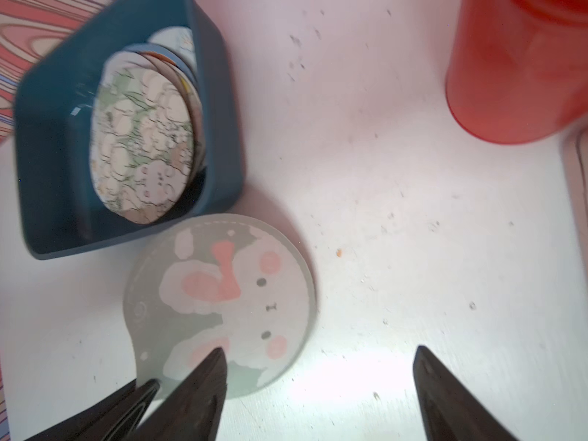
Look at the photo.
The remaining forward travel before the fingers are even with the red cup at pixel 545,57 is 0.062 metres.
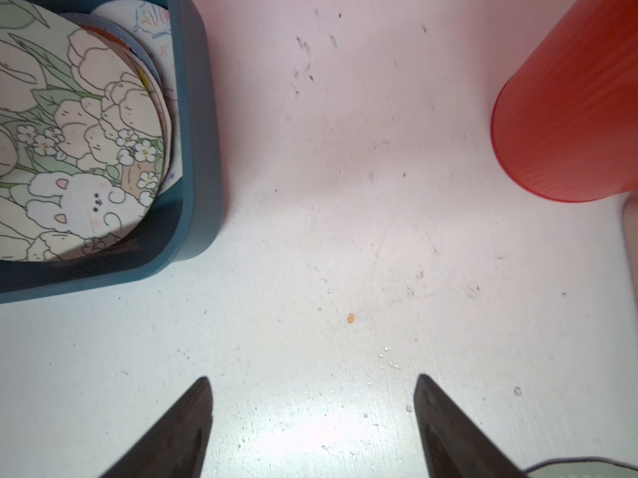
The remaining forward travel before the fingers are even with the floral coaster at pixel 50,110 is 0.190 metres.
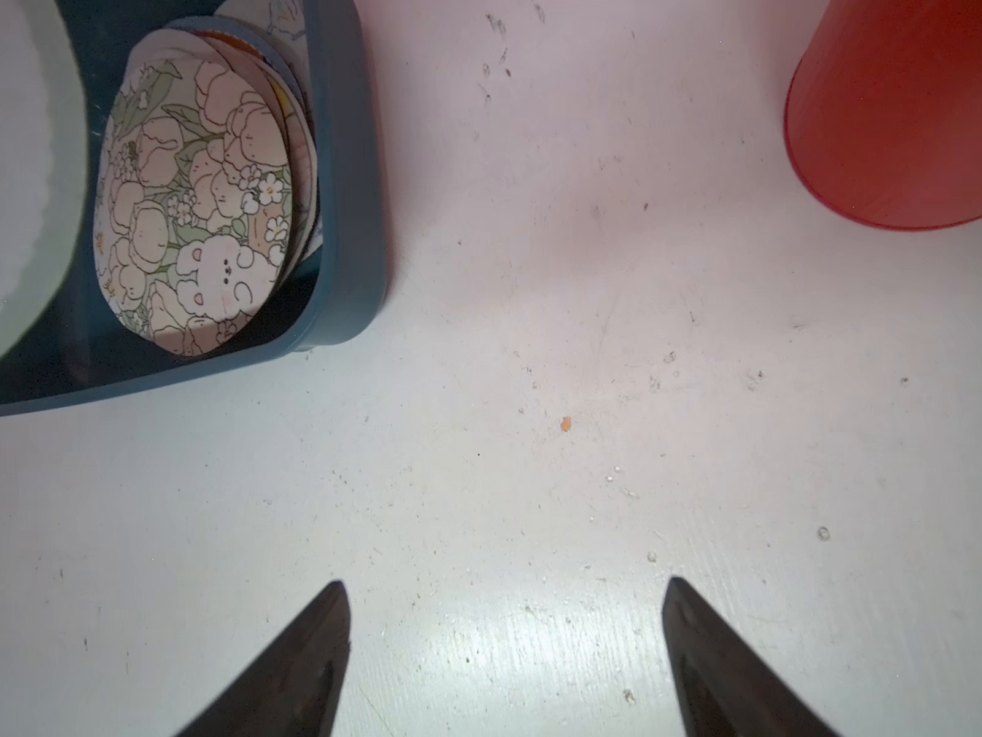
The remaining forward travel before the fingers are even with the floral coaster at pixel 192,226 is 0.222 metres.
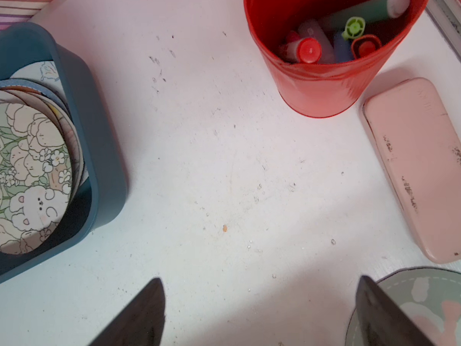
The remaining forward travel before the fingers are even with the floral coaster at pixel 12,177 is 0.208 metres.
